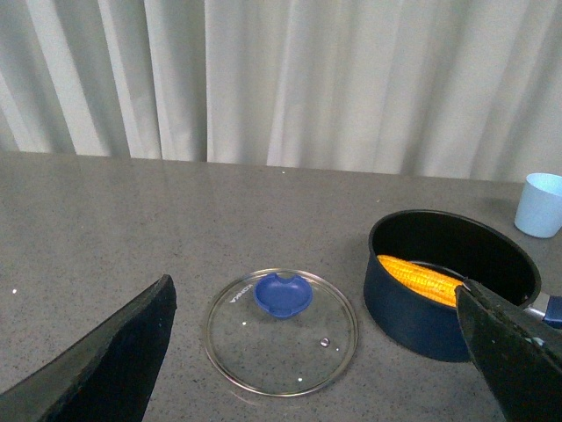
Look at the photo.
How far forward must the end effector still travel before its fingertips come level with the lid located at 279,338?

18.1 centimetres

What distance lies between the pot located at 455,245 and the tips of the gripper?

41.0 centimetres

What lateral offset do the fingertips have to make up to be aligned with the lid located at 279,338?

0.9 centimetres left

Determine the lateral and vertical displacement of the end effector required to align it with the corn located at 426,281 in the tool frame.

14.4 centimetres right, 17.2 centimetres down

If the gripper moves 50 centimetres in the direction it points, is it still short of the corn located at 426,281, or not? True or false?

false

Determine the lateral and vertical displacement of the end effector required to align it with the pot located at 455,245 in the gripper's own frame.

21.7 centimetres right, 18.8 centimetres down

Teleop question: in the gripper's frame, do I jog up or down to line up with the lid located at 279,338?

down

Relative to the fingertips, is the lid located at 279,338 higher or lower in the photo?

lower

